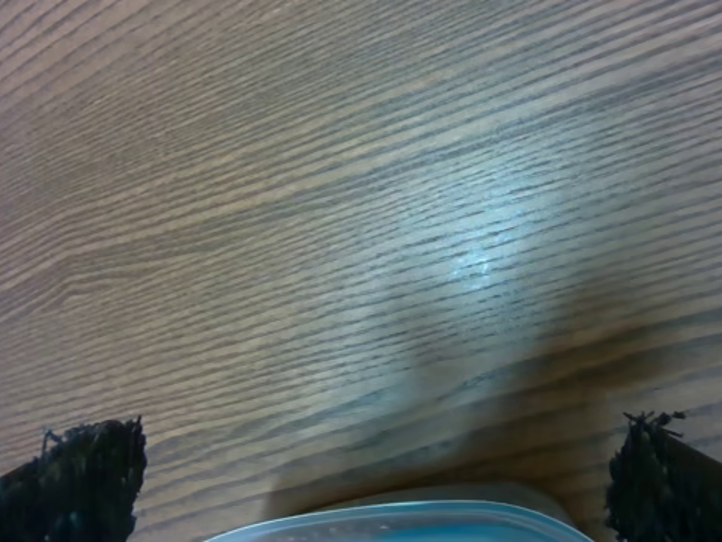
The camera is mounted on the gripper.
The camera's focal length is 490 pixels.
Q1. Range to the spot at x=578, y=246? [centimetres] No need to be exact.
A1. 18 centimetres.

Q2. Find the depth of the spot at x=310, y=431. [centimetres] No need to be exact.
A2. 21 centimetres.

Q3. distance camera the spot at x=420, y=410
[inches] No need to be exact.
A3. 8 inches.

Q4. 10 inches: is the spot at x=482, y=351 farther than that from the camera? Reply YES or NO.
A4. NO.

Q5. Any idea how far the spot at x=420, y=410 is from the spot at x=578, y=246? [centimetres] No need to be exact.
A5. 9 centimetres.

